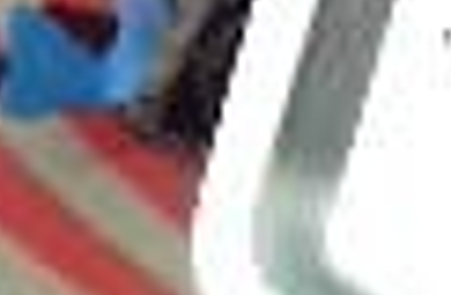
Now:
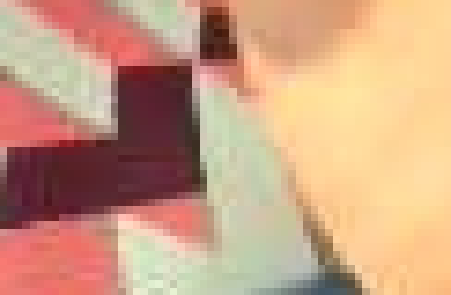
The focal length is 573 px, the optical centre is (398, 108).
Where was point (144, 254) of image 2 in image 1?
out of view
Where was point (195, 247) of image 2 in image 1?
out of view
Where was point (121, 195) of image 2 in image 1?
out of view
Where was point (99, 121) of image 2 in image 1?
out of view
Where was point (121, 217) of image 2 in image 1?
out of view
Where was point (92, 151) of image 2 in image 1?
out of view
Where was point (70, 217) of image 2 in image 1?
out of view
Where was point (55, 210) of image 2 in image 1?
out of view
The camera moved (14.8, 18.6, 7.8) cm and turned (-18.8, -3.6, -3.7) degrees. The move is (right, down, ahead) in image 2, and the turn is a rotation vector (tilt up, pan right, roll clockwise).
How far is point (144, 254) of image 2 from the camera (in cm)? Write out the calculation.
Same point in image 1: out of view, so can't triangulate
Depth by eye ≈ 128.2 cm
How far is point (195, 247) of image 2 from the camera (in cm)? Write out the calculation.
Same point in image 1: out of view, so can't triangulate
Depth by eye ≈ 138.7 cm
